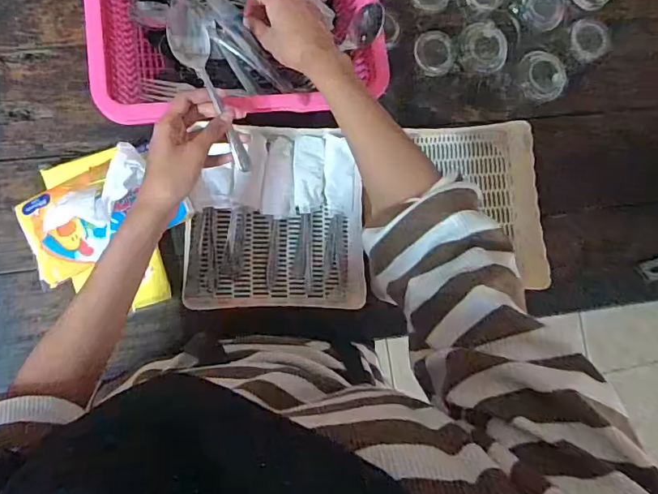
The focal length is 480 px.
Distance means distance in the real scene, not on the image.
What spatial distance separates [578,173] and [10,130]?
0.776 meters

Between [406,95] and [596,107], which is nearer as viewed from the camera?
[406,95]

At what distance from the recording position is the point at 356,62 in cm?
54.2

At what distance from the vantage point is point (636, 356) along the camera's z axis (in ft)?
5.098

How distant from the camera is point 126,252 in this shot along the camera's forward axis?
1.245 feet

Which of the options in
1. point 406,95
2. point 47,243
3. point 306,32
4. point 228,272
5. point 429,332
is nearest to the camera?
point 429,332

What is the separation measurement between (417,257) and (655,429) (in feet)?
4.938

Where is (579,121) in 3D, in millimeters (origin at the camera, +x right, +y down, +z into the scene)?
(357, -188, 743)

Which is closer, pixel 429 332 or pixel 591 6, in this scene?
pixel 429 332

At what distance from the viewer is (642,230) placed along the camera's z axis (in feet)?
2.310

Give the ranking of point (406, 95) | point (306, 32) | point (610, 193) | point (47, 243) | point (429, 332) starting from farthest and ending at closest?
1. point (610, 193)
2. point (406, 95)
3. point (47, 243)
4. point (306, 32)
5. point (429, 332)

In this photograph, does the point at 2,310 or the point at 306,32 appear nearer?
the point at 306,32

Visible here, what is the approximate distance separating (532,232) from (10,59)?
68.6cm

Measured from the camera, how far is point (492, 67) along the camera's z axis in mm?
609

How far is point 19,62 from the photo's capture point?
521 mm

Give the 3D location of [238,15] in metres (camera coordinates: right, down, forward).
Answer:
(-0.103, -0.260, 0.507)

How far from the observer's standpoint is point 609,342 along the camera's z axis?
1512 millimetres

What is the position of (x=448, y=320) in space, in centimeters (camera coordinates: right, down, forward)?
(7.4, 4.5, 33.4)

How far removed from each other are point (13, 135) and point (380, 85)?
0.437 metres

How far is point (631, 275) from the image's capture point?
2.404ft

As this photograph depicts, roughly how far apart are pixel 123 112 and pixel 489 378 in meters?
0.395

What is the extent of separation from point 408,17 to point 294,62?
229 mm

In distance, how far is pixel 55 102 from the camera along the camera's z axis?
53.6cm
